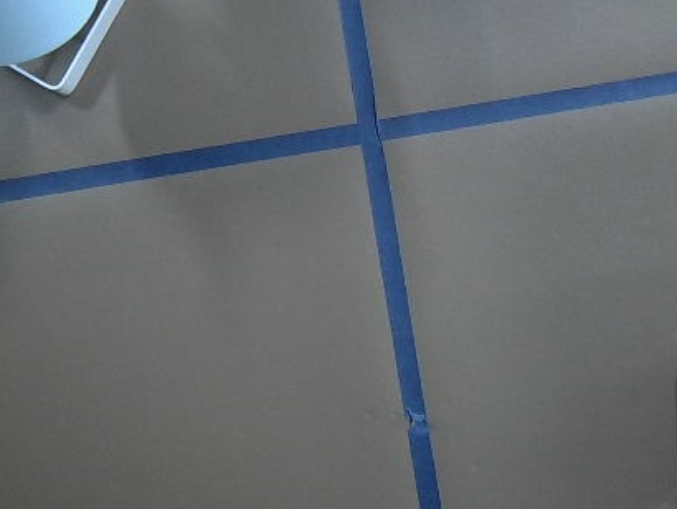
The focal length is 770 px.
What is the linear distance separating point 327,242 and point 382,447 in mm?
97

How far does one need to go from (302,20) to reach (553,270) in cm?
16.1

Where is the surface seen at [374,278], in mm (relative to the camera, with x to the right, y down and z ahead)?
(16, 11, 351)

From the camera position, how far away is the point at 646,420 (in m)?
0.35

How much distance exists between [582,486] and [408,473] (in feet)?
0.26

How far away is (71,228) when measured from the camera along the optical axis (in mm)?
348

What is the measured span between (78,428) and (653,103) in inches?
11.87

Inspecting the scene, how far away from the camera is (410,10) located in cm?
34.9

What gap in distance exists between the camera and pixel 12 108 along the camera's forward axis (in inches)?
13.61

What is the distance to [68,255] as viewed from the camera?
0.35m

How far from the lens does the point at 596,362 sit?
13.92 inches

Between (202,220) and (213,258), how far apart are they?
0.02 metres

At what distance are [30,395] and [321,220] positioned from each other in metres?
0.15

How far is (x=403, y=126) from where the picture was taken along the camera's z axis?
350 millimetres

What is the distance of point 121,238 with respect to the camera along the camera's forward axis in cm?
34.8

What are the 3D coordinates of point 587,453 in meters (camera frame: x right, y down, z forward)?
(0.114, 0.092, 0.354)

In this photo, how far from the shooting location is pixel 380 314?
351 millimetres

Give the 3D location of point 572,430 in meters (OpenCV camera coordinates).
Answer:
(0.108, 0.081, 0.354)
